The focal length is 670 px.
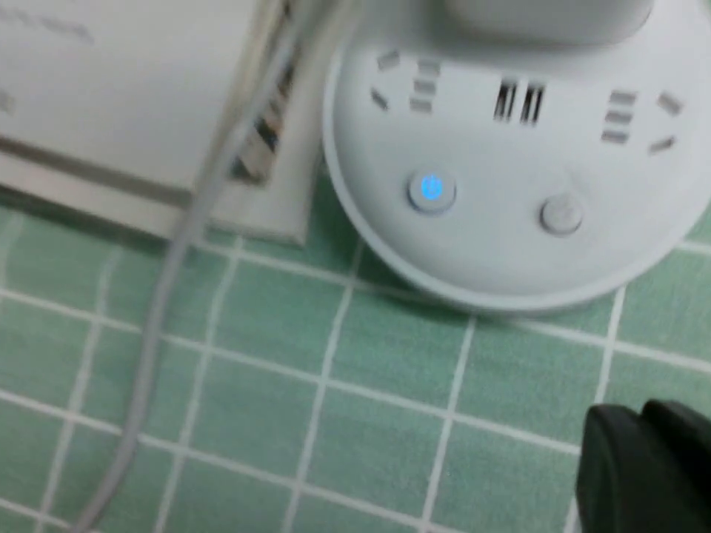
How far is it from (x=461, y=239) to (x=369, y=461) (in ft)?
0.289

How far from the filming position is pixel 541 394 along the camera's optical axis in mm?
234

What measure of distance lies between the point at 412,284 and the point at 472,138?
0.052 metres

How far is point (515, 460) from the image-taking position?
23.3cm

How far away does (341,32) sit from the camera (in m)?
0.262

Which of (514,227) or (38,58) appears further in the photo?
(38,58)

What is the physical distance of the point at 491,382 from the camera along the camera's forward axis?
238mm

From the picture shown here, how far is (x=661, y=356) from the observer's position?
0.752 feet

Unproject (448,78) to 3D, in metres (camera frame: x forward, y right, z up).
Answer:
(0.224, 0.031, 0.063)

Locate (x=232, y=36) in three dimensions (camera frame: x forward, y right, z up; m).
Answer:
(0.235, -0.042, 0.079)

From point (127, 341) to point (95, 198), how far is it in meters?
0.057

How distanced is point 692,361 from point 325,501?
0.138m

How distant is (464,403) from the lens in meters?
0.239

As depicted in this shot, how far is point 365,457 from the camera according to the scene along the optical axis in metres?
0.242

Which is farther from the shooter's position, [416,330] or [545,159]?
[416,330]

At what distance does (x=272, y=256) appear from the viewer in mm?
261

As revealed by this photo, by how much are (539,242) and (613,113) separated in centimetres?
4.7

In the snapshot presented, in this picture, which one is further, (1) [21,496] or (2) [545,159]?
(1) [21,496]

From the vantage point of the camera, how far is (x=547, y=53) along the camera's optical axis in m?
0.218

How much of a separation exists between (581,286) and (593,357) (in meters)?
0.036

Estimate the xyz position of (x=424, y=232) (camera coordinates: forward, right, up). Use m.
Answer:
(0.220, 0.023, 0.011)
